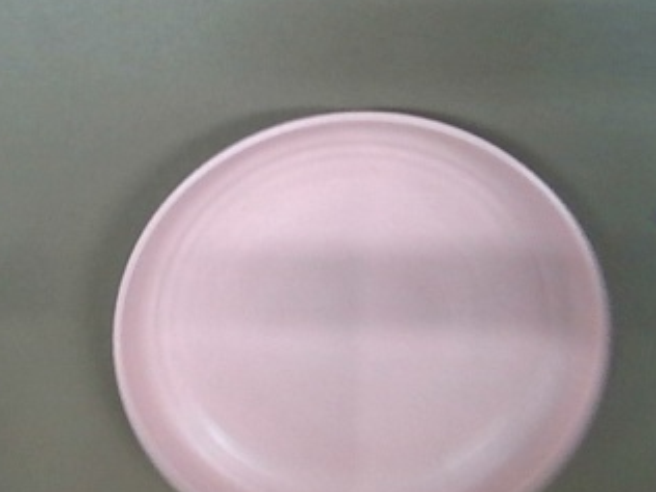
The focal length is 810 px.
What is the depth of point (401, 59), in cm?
31.2
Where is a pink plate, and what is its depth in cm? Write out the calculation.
Position in the image: (364, 333)
Endpoints: (115, 336), (609, 336)
Apparent span = 609 − 115 = 494 px
Real span ≈ 20.7 cm
Depth = focal length × real span ÷ apparent span = 810 × 20.7 ÷ 494 = 33.9 cm
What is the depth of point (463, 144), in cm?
31.5
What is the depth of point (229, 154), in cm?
31.2
